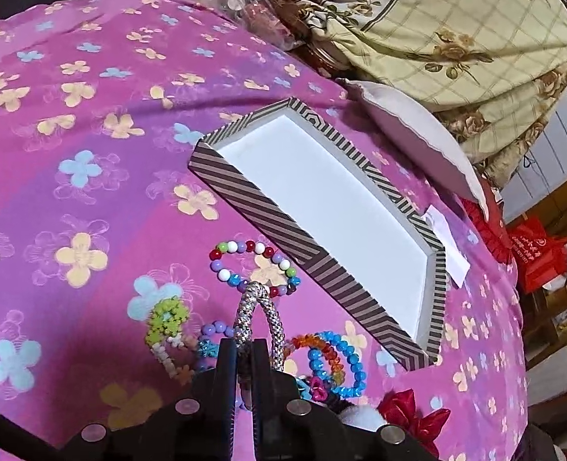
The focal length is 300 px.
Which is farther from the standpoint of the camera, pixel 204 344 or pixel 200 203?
pixel 200 203

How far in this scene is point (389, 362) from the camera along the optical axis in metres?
0.29

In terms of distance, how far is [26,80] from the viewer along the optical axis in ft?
0.74

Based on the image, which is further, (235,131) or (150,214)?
(235,131)

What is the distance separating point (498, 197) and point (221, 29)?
1.21 meters

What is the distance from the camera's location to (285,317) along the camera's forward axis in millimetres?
249

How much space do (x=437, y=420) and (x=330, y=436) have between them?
283mm

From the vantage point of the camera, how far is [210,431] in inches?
2.41

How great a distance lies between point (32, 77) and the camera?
23.2 centimetres

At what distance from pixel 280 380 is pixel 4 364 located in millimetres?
173

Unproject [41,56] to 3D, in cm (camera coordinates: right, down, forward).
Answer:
(-30.8, -25.4, 25.9)

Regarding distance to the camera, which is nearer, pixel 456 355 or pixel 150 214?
pixel 150 214

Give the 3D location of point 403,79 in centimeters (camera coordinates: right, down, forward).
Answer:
(39.2, -48.9, 83.1)

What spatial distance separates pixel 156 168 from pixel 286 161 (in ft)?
0.55

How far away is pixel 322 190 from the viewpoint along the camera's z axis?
1.256 ft

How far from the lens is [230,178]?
10.44 inches

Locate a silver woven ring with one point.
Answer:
(262, 316)

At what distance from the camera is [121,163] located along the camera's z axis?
24.0cm
